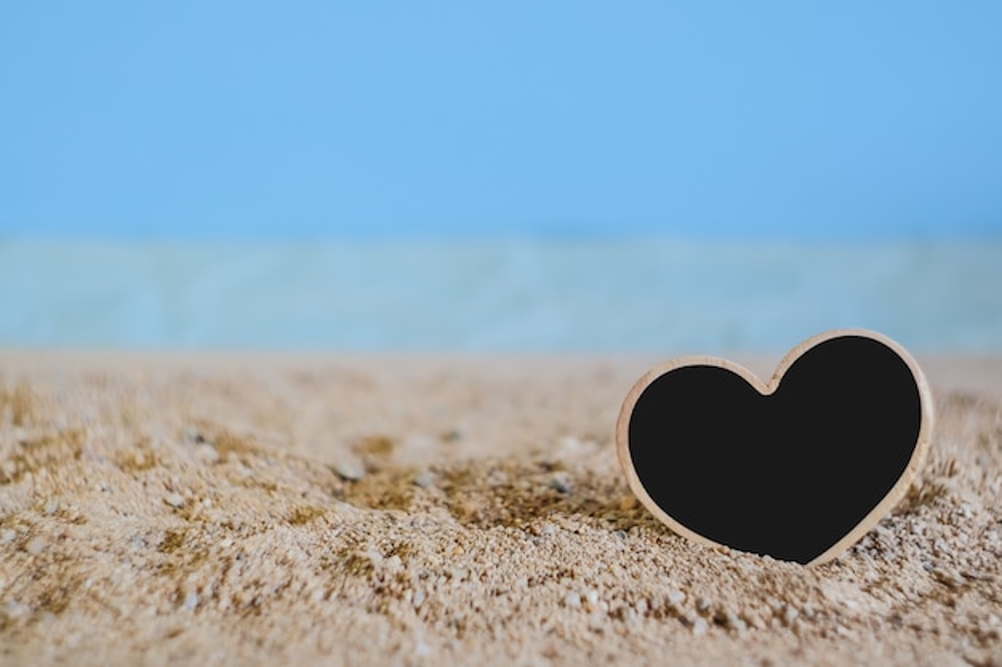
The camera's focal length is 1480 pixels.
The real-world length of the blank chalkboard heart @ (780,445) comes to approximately 6.8 cm.
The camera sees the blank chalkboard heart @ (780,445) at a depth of 32.4 cm.
